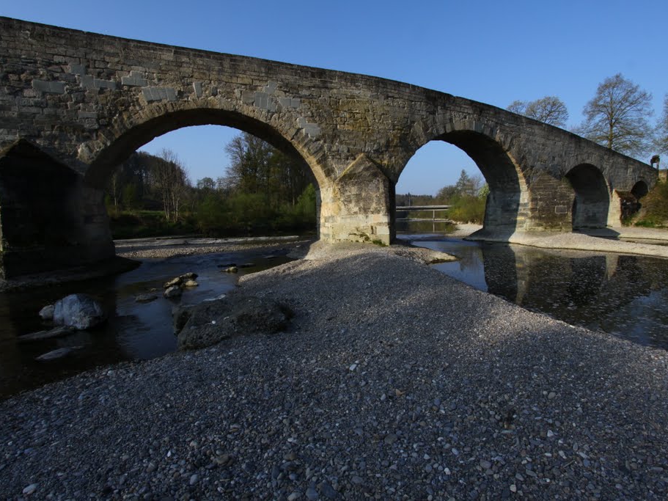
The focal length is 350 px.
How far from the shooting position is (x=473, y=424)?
2189mm

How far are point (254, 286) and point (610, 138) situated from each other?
2861 cm

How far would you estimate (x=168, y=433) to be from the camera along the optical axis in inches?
90.2

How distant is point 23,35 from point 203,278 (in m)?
6.51

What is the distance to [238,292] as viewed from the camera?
6293 mm

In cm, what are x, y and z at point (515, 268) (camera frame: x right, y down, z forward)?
(481, 48, 894)

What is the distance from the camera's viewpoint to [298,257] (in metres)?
11.7

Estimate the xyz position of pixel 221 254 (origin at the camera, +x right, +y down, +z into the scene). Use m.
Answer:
(-4.31, 0.17, 13.55)

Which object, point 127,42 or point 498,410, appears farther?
point 127,42

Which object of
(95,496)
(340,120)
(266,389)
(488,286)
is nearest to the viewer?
(95,496)

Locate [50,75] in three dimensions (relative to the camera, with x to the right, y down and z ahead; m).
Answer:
(-6.39, -3.97, 8.17)

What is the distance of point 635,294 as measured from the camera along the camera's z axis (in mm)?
5893

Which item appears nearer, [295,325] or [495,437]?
[495,437]

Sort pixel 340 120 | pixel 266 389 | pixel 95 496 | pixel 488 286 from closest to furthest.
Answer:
pixel 95 496
pixel 266 389
pixel 488 286
pixel 340 120

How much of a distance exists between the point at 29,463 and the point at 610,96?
107ft

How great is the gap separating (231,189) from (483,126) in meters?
21.0

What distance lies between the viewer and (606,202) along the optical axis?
1963 cm

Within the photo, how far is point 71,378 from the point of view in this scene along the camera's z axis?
337cm

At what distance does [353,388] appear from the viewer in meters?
2.69

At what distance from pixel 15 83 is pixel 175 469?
9.83 metres

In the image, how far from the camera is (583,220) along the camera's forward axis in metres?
20.7

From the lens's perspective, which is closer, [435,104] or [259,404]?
[259,404]

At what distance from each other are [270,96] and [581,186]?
19.7 metres
